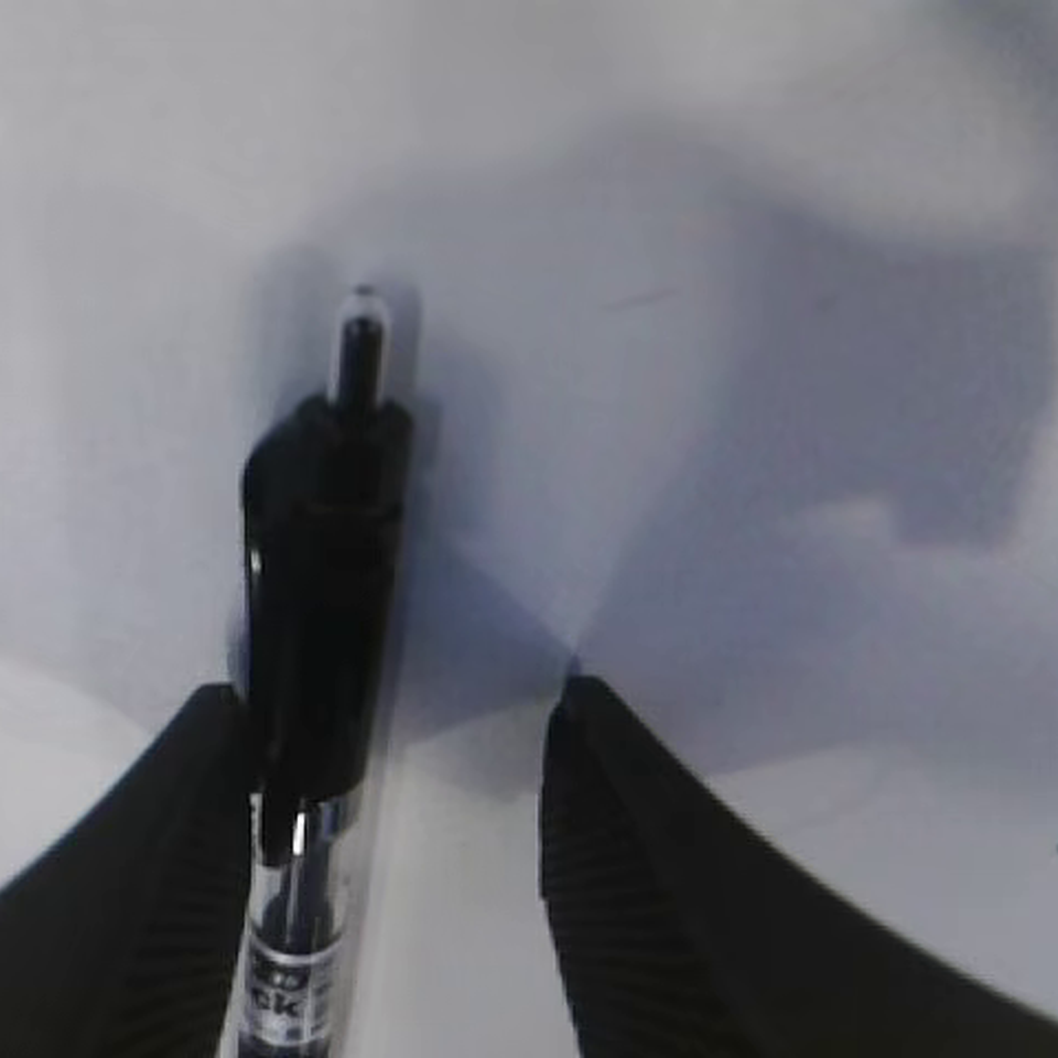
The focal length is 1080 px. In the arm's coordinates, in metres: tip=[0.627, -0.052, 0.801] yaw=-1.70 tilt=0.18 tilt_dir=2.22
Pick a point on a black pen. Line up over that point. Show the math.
Black pen: pixel (325, 574)
Going straight down, the gripper lands at: (388, 714)
Error right in the picture ≈ -0.005 m
Error up in the picture ≈ 0.023 m
Picture right, in the arm's axes = (cos(yaw), sin(yaw)) = (cos(-1.70), sin(-1.70)) = (-0.129, -0.992)
Picture up, in the arm's axes = (-sin(yaw), cos(yaw)) = (0.992, -0.129)
Move = error right * picture right + error up * picture up = -0.005 * (-0.129, -0.992) + 0.023 * (0.992, -0.129) = (0.023, 0.002) m
Target = tip + move = (0.627, -0.052) + (0.023, 0.002) = (0.650, -0.050) m
Distance to move = sqrt(0.023^2 + 0.002^2) = 0.023 m
Lined up already (within 0.02 m)? 0.023 >= 0.02, so no
